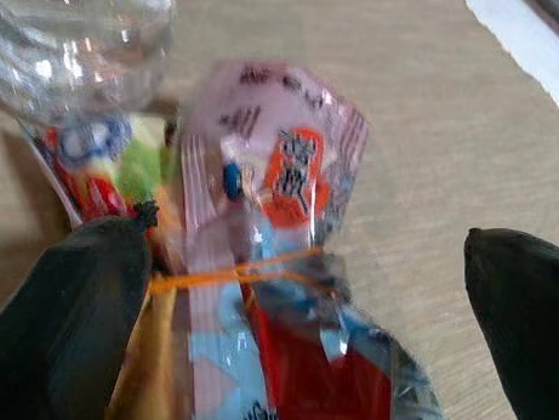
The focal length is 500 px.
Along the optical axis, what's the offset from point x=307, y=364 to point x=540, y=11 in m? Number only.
0.275
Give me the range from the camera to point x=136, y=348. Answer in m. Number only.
0.114
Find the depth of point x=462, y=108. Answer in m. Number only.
0.270
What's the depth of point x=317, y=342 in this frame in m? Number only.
0.115
